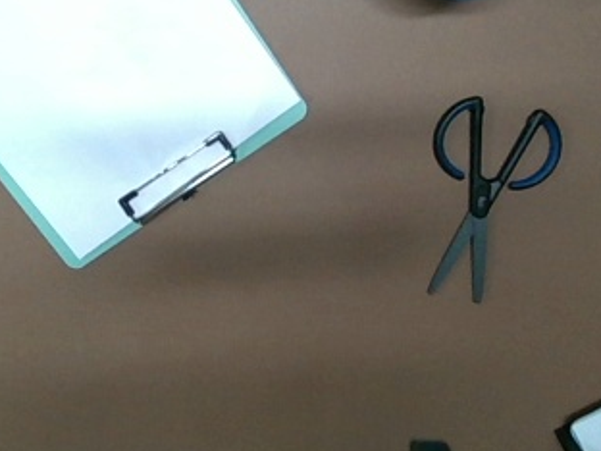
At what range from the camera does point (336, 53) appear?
546 millimetres

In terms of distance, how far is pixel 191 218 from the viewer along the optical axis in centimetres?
57.2

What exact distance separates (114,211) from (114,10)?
0.490 ft

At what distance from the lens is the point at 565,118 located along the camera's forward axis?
1.892ft

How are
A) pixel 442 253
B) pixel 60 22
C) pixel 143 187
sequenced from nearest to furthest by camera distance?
pixel 60 22
pixel 143 187
pixel 442 253

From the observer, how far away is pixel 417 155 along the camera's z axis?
1.884ft

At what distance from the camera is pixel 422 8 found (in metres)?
0.543

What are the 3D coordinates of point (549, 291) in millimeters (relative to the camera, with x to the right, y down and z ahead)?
(199, 53, 618)

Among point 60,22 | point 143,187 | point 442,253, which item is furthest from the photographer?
point 442,253

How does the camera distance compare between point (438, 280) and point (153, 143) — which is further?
point (438, 280)

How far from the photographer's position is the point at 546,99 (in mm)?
571

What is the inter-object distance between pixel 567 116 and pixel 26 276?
435 mm

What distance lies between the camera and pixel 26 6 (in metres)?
0.513

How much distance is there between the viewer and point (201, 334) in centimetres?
60.1

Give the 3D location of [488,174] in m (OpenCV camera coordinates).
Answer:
(0.143, -0.040, 0.583)

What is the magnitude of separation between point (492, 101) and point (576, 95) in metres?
0.065

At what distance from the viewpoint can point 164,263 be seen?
1.906ft

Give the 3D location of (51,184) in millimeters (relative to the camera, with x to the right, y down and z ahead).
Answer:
(-189, -32, 552)

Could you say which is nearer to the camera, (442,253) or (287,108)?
(287,108)

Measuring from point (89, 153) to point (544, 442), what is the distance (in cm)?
44.8

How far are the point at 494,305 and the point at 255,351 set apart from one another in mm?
196

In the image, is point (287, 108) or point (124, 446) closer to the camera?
point (287, 108)

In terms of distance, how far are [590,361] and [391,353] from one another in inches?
6.53
